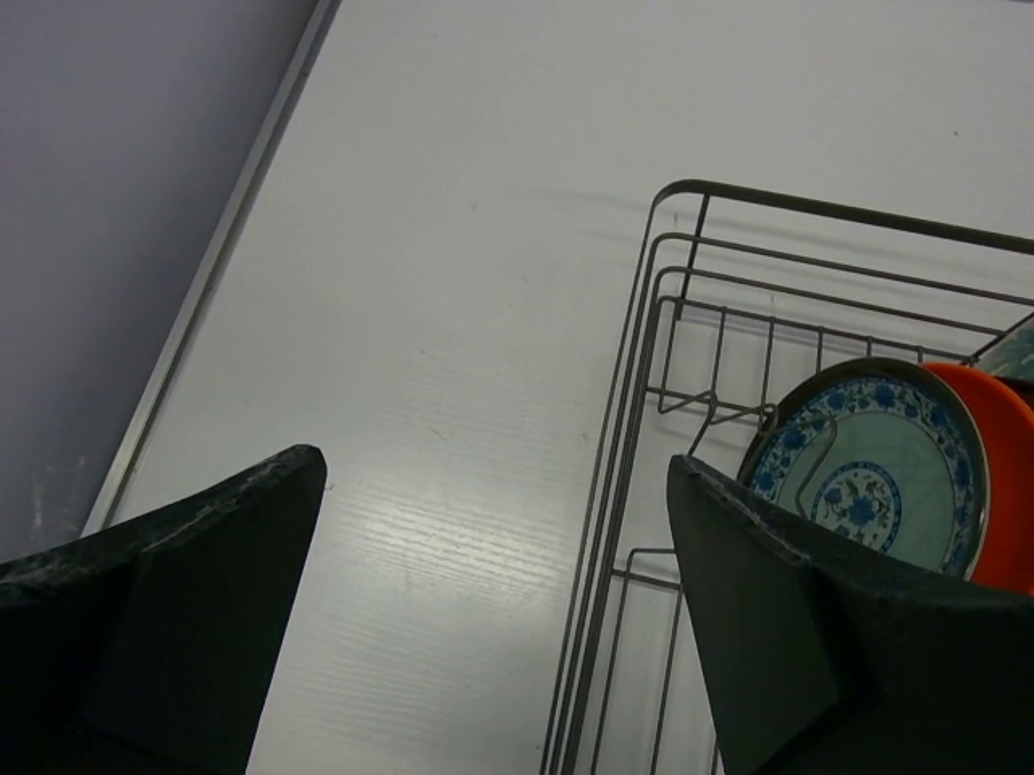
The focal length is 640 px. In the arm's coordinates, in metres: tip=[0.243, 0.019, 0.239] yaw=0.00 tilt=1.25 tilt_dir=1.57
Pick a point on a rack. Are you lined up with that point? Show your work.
Rack: pixel (781, 286)
Going straight down, the gripper lands at: (507, 565)
Offset right in the picture ~ 0.178 m
Offset up in the picture ~ 0.179 m
Picture right, in the arm's axes = (cos(yaw), sin(yaw)) = (cos(0.00), sin(0.00)) = (1.000, 0.000)
Picture up, in the arm's axes = (-sin(yaw), cos(yaw)) = (0.000, 1.000)
Move = offset right * picture right + offset up * picture up = 0.178 * (1.000, 0.000) + 0.179 * (0.000, 1.000) = (0.178, 0.179) m
New position = tip + move = (0.243, 0.019) + (0.178, 0.179) = (0.421, 0.198) m
Length of the move = sqrt(0.178**2 + 0.179**2) = 0.252 m
Lined up (within 0.02 m)? 0.252 >= 0.02, so no
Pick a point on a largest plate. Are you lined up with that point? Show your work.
Largest plate: pixel (870, 451)
Going straight down, the gripper lands at: (507, 565)
Offset right in the picture ~ 0.176 m
Offset up in the picture ~ 0.047 m
Picture right, in the arm's axes = (cos(yaw), sin(yaw)) = (cos(0.00), sin(0.00)) = (1.000, 0.000)
Picture up, in the arm's axes = (-sin(yaw), cos(yaw)) = (0.000, 1.000)
Move = offset right * picture right + offset up * picture up = 0.176 * (1.000, 0.000) + 0.047 * (0.000, 1.000) = (0.176, 0.047) m
New position = tip + move = (0.243, 0.019) + (0.176, 0.047) = (0.419, 0.066) m
Length of the move = sqrt(0.176**2 + 0.047**2) = 0.182 m
Lined up (within 0.02 m)? 0.182 >= 0.02, so no
